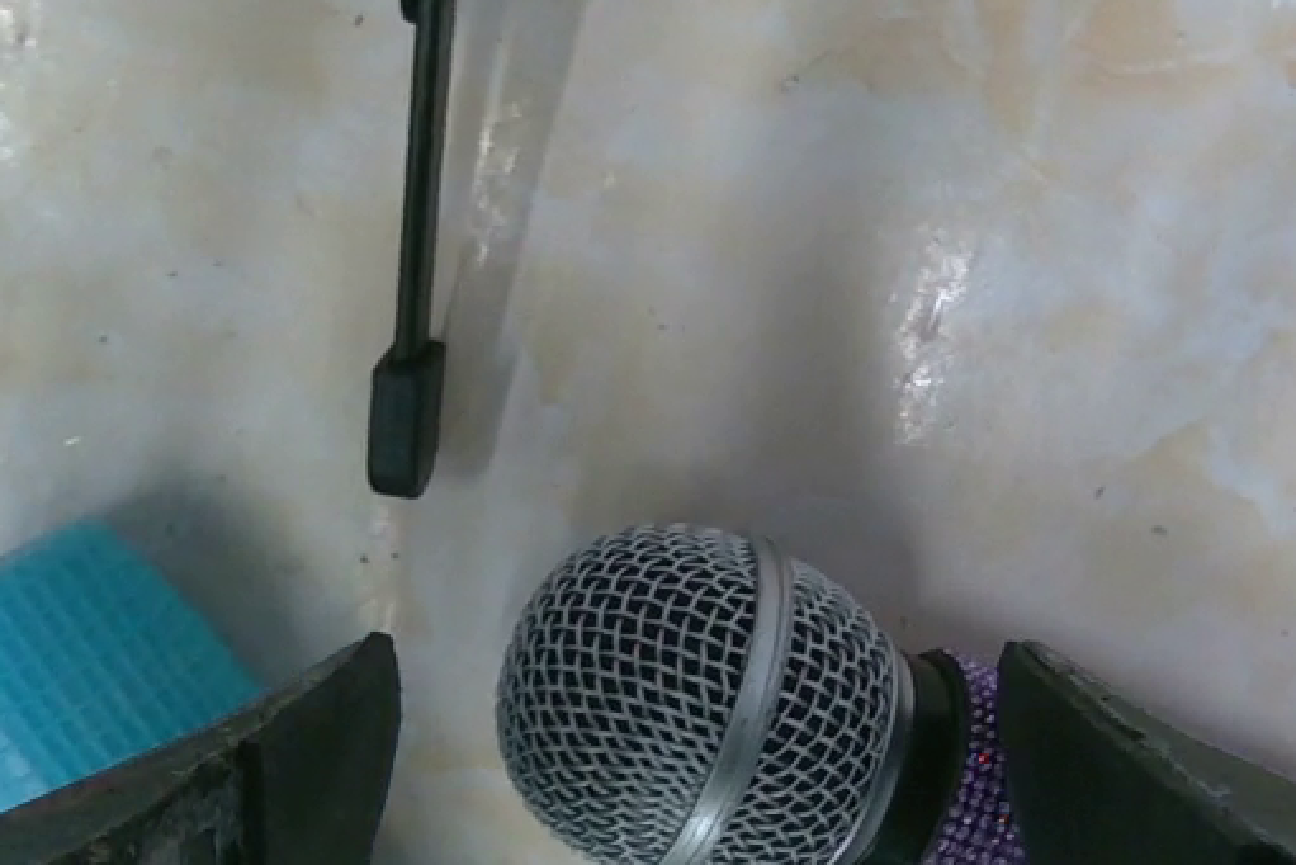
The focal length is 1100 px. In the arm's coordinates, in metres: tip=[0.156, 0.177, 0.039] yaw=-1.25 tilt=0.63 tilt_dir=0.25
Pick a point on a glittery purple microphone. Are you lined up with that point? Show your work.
Glittery purple microphone: at (744, 752)
Spot straight below the gripper: (697, 663)
Error right in the picture ~ 0.006 m
Error up in the picture ~ -0.002 m
Picture right, in the arm's axes = (cos(yaw), sin(yaw)) = (cos(-1.25), sin(-1.25)) = (0.315, -0.949)
Picture up, in the arm's axes = (-sin(yaw), cos(yaw)) = (0.949, 0.315)
Move = error right * picture right + error up * picture up = 0.006 * (0.315, -0.949) + (-0.002) * (0.949, 0.315) = (0.000, -0.006) m
New position = tip + move = (0.156, 0.177) + (0.000, -0.006) = (0.156, 0.171) m
Length of the move = sqrt(0.000**2 + (-0.006)**2) = 0.006 m
Lined up (within 0.02 m)? 0.006 < 0.02, so yes
